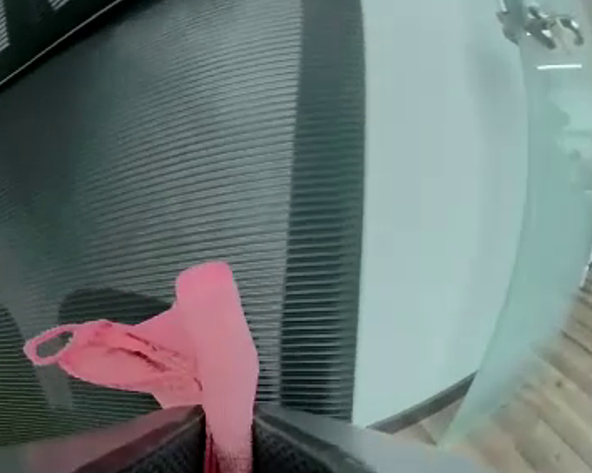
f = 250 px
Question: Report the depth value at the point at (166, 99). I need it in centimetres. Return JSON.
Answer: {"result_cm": 14.0}

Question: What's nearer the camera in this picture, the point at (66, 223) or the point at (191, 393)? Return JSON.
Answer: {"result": "point at (191, 393)"}

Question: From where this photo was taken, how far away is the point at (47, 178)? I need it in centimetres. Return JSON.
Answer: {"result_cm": 12.8}

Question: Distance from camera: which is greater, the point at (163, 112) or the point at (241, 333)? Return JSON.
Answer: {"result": "point at (163, 112)"}

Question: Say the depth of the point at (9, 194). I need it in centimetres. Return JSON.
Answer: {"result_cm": 12.0}

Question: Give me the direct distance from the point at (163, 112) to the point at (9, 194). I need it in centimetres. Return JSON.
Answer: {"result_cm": 14.3}

